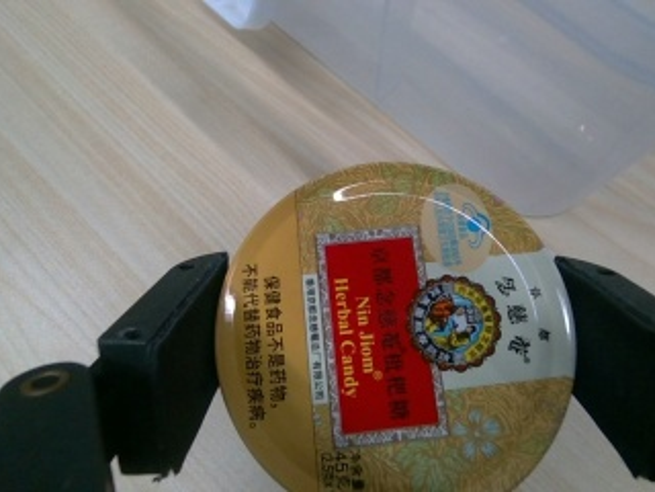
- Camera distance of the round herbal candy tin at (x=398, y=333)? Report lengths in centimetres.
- 8 cm from the camera.
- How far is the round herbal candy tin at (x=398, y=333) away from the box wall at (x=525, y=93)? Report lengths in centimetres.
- It comes to 17 cm.
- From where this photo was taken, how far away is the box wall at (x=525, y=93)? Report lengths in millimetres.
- The box wall at (x=525, y=93) sits about 201 mm away.
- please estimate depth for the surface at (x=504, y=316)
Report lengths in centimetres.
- Estimated at 8 cm.
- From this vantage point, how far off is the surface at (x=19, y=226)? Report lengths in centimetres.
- Its depth is about 18 cm.
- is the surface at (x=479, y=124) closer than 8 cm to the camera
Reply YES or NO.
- NO
